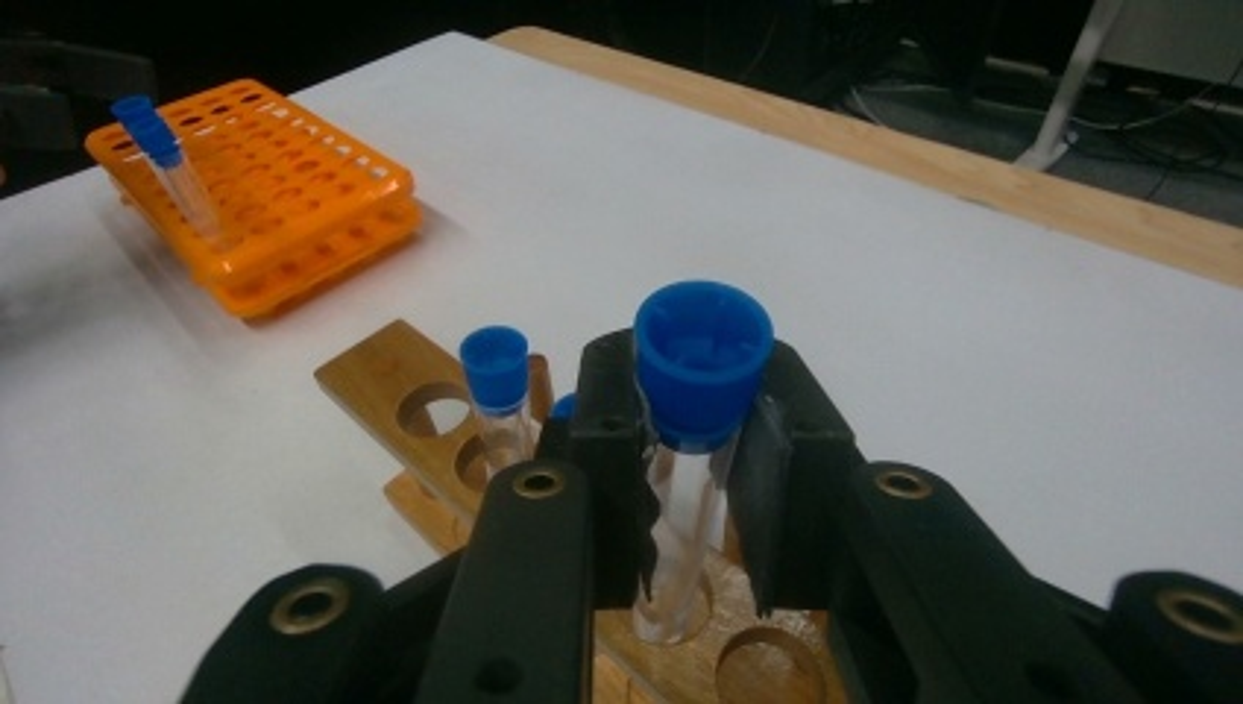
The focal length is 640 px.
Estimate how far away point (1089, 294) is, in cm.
33.0
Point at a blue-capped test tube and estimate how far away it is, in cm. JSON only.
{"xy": [148, 130], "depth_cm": 28.4}
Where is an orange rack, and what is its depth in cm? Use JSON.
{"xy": [312, 198], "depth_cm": 36.2}
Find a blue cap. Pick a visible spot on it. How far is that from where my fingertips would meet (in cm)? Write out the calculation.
Where the fingertips would meet: at (671, 388), depth: about 11.2 cm
Blue cap: at (702, 324), depth: about 8.1 cm
Forward = object depth - fingertip depth = 8.1 - 11.2 = -3.1 cm
Right of the fingertips: about 0.1 cm
Down from the fingertips: about -1.0 cm
Straight-line distance = sqrt(forward^2 + right^2 + down^2) = sqrt((-3.1)^2 + 0.1^2 + (-1.0)^2) = 3.3 cm
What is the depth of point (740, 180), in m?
0.43
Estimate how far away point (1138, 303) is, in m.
0.32
